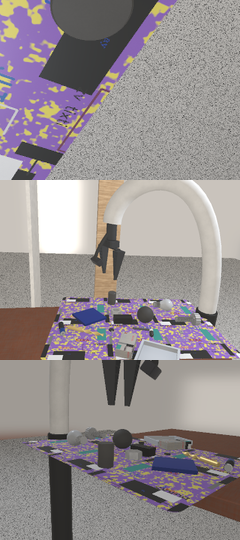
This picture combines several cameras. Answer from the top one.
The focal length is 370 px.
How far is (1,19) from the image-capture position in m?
0.219

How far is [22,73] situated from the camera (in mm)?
250

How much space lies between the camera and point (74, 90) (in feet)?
0.871

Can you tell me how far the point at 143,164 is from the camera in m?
1.510

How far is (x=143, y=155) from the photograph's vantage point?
1.474 m
